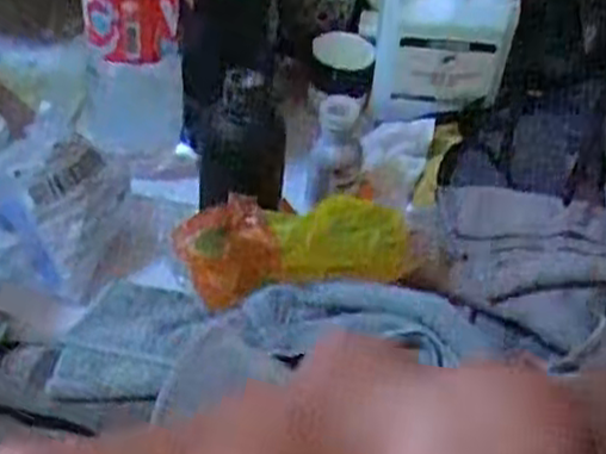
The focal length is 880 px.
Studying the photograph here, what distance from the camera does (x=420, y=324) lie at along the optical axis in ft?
1.985

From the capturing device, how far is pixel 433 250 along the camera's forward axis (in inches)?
27.08

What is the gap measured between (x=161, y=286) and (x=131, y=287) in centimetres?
3.2

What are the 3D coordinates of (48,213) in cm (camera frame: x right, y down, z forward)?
(-19.2, -1.0, 66.6)

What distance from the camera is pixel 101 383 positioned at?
587mm

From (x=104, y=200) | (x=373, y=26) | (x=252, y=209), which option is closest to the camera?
(x=252, y=209)

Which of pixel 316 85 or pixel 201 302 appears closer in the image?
pixel 201 302

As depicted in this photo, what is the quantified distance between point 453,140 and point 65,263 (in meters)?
0.397

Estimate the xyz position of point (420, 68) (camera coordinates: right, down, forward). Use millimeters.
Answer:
(111, -150, 844)

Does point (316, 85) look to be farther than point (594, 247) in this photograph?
Yes

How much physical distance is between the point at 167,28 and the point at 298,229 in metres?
0.212

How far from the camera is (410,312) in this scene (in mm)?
611

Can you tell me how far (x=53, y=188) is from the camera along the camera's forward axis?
66.4 centimetres

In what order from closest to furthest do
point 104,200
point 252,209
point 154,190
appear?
1. point 252,209
2. point 104,200
3. point 154,190

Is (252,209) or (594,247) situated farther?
(594,247)

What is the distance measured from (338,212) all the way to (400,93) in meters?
0.263

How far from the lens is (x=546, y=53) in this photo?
993 millimetres

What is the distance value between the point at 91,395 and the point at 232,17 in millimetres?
345

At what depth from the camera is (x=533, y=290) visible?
698mm

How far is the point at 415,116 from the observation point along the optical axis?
2.868 feet

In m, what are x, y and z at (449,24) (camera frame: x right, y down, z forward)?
(0.131, -0.182, 0.800)

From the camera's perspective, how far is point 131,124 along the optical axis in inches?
30.17
